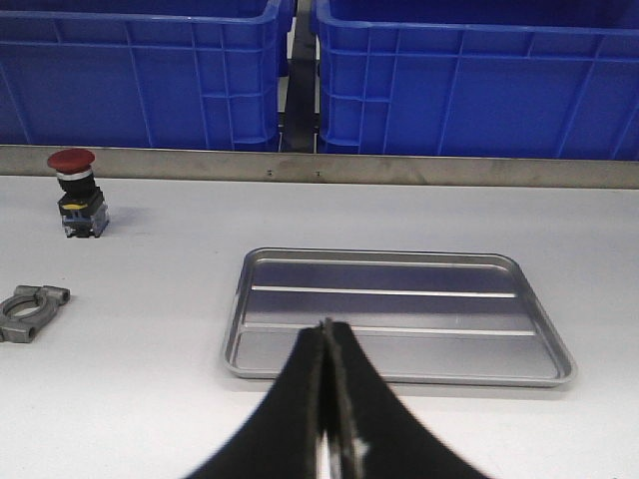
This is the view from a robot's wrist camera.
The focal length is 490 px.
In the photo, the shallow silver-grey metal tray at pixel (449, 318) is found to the right of the gripper.
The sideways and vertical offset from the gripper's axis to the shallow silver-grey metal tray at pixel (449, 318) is 9.7cm to the right and 12.6cm down.
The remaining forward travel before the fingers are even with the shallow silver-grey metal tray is 23.1cm.
